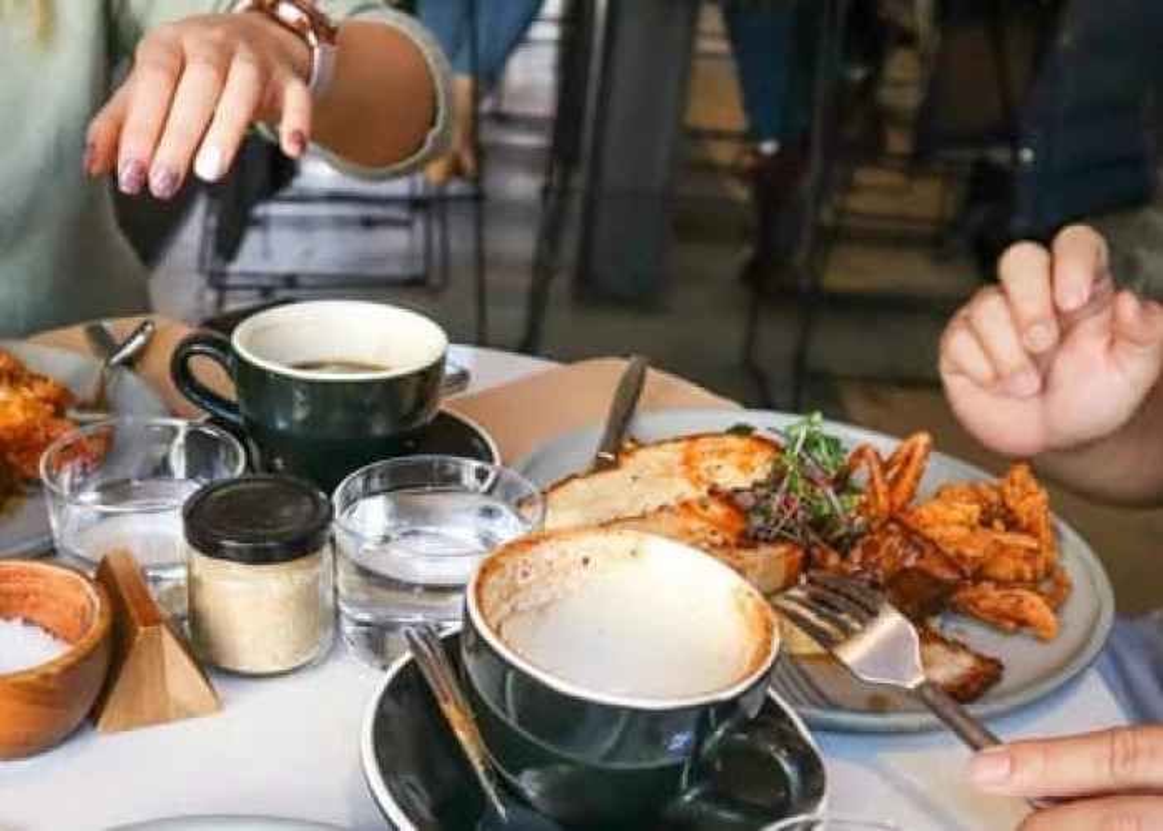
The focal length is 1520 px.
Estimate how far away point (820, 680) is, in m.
0.85
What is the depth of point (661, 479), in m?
0.93
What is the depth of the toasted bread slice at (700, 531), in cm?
85.7
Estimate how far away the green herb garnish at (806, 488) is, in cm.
90.2
